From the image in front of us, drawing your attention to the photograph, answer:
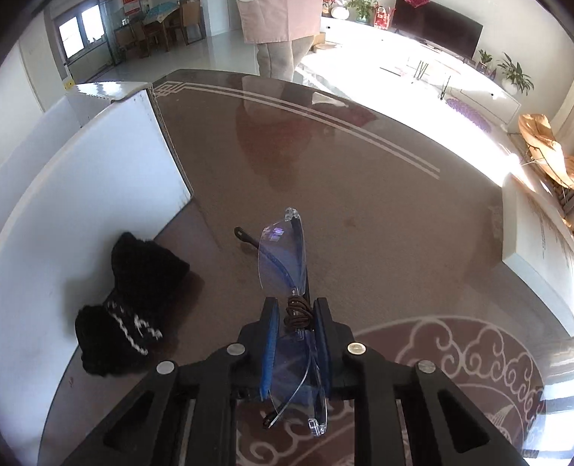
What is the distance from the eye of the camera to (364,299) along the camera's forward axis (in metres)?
0.14

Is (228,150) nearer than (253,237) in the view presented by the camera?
No

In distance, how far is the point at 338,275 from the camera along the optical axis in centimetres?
15.4

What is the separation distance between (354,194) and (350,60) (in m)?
2.45

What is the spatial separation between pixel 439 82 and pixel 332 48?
46.62 inches

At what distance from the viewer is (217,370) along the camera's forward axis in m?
0.06

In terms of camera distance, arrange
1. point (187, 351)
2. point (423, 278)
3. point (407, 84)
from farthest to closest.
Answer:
1. point (407, 84)
2. point (423, 278)
3. point (187, 351)

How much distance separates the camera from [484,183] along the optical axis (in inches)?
8.26

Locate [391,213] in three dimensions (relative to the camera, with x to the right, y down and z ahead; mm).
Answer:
(88, -17, 181)

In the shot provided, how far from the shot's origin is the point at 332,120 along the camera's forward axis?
24.9 cm

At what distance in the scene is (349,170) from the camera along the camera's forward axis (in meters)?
0.21

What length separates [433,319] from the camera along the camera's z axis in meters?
0.14

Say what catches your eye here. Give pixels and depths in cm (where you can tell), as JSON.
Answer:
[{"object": "tan lounge chair", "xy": [552, 161]}, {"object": "dark glossy counter", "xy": [364, 199], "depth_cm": 18.8}, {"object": "flat television", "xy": [437, 28]}]

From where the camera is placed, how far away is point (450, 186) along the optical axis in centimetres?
20.1

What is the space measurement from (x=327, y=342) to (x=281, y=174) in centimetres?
15.6

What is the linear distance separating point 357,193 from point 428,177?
3.69 inches

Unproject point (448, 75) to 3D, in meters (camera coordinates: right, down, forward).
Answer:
(1.550, -1.575, 1.430)
